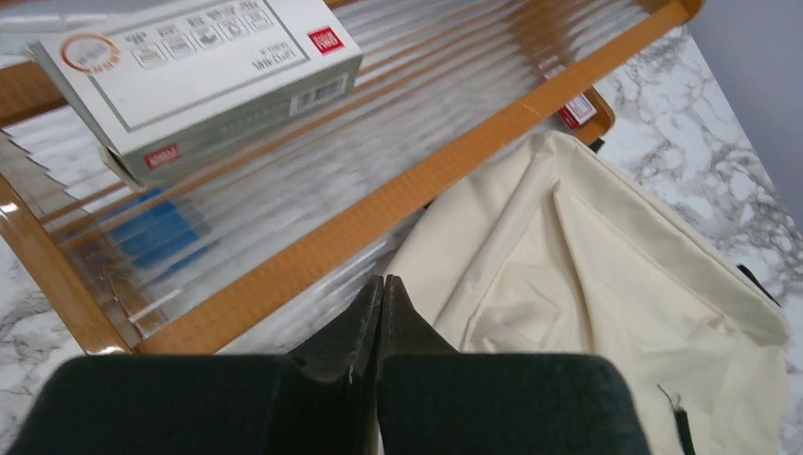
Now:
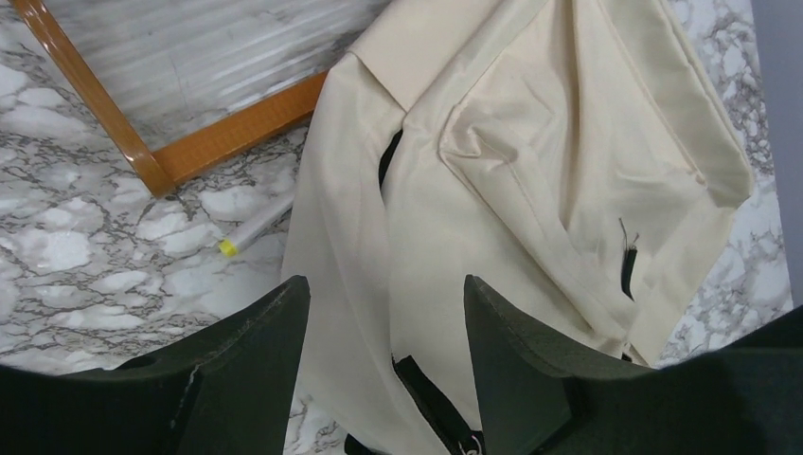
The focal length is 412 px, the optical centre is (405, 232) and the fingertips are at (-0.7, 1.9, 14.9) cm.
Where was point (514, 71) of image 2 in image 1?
[518, 276]
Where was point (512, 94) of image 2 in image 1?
[520, 297]
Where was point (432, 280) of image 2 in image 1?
out of view
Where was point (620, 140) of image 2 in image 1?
[633, 317]
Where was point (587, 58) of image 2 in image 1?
[581, 252]
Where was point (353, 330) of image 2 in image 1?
out of view
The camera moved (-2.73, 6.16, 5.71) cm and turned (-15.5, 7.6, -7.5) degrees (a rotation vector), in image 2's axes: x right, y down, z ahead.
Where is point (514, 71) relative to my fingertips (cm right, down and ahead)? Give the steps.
Same point in image 1: (518, 276)
Lens distortion: small
Corrected for the turn = (518, 276) rotated by (15.5, -7.6, 7.5) degrees = (462, 175)
Disparity in y = 175 - 71 = 104 px
Pixels from centre = 175 - 232 = -57 px
Depth = (focal length * move down - pixels from centre * move ahead) / disparity = (412 * 6.16 - (-57) * 5.71) / 104 = (2537.92 - (-325.47)) / 104 = 2863.39 / 104 = 27.5 cm
Right of the camera = (x - centre x) * depth / focal length = (514 - 405) * 27.5 / 412 = 7.3 cm
Down from the camera = (y - centre y) * depth / focal length = (71 - 232) * 27.5 / 412 = -10.7 cm
Offset = (right, down, depth) - fingertips = (7.3, -10.7, 27.5) - (-0.7, 1.9, 14.9) = (8.0, -12.6, 12.6) cm
Between the fingers? no
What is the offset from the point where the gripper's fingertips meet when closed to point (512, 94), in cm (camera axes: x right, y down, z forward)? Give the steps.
Same point in image 1: (520, 297)
Lens distortion: small
Corrected for the turn = (520, 297) rotated by (15.5, -7.6, 7.5) degrees = (460, 195)
Disparity in y = 195 - 94 = 101 px
Pixels from centre = 195 - 232 = -37 px
Depth = (focal length * move down - pixels from centre * move ahead) / disparity = (412 * 6.16 - (-37) * 5.71) / 101 = (2537.92 - (-211.27)) / 101 = 2749.19 / 101 = 27.2 cm
Right of the camera = (x - centre x) * depth / focal length = (512 - 405) * 27.2 / 412 = 7.1 cm
Down from the camera = (y - centre y) * depth / focal length = (94 - 232) * 27.2 / 412 = -9.1 cm
Offset = (right, down, depth) - fingertips = (7.1, -9.1, 27.2) - (-0.7, 1.9, 14.9) = (7.8, -11.0, 12.3) cm
Between the fingers? no
